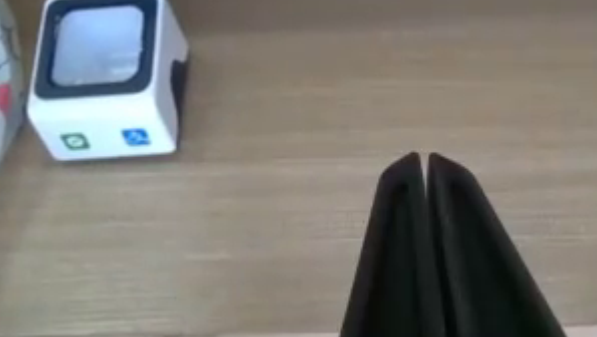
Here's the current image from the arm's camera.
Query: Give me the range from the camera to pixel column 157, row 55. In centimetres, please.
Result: Somewhere near 46.9 cm.
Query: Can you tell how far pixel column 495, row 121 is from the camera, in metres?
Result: Pixel column 495, row 121 sits about 0.463 m away.
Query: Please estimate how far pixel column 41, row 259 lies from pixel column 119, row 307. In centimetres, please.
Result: It comes to 6.8 cm.
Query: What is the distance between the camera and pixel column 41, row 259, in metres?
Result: The camera is 0.450 m from pixel column 41, row 259.
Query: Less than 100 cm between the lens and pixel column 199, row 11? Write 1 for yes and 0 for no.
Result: 1
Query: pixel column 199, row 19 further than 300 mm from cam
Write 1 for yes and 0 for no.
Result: 1
